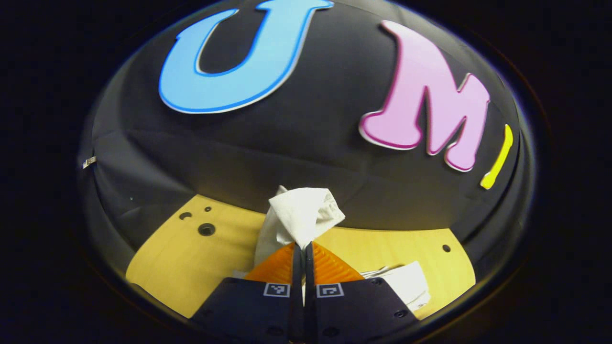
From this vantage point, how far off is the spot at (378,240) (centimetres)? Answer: It's roughly 36.4 cm from the lens.
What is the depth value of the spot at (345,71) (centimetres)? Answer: About 15.8 cm.
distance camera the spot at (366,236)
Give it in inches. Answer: Depth: 14.9 in.
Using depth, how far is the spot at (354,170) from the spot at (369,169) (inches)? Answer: Around 1.1 in, point to point.
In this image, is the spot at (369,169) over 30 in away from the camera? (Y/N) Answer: N
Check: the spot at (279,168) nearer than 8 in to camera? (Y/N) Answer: N
